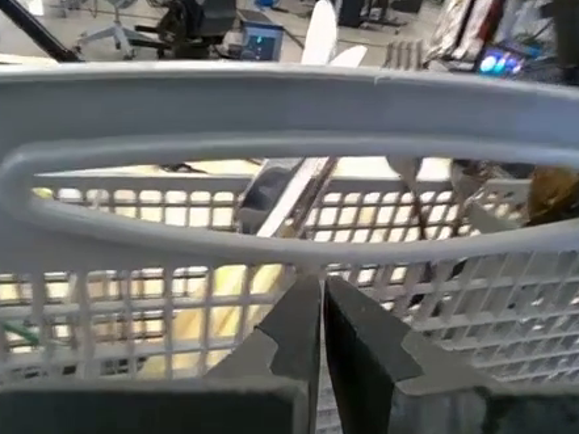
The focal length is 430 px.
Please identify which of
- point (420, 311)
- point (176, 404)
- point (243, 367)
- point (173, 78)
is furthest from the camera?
point (420, 311)

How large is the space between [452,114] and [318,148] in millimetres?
34

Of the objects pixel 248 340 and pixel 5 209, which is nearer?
pixel 248 340

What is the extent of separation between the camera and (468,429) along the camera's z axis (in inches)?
1.58

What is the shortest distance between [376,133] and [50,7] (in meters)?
4.348

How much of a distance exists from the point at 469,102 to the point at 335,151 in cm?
3.4

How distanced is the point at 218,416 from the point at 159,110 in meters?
0.069

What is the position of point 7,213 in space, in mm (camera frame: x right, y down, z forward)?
(-64, -1, 95)

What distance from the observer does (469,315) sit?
163 mm

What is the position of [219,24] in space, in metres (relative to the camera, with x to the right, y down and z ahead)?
(-0.106, -0.293, 0.648)

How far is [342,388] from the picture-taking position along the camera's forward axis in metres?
0.084

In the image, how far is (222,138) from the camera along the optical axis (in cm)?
9.3

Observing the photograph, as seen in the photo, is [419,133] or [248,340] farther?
[419,133]

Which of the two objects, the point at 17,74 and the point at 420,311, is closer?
the point at 17,74

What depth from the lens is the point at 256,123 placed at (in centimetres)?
9.5

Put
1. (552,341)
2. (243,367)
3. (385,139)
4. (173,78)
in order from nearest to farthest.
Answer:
(243,367) → (173,78) → (385,139) → (552,341)

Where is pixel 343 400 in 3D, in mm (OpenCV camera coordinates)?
(11, 36, 84)

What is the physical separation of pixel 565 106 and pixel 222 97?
8.4 cm

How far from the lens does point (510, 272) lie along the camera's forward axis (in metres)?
0.154

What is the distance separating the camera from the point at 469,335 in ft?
0.551

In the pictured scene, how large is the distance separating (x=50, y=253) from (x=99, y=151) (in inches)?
1.31

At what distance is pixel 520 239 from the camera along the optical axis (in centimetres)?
13.7

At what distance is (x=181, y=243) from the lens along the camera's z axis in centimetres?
10.5
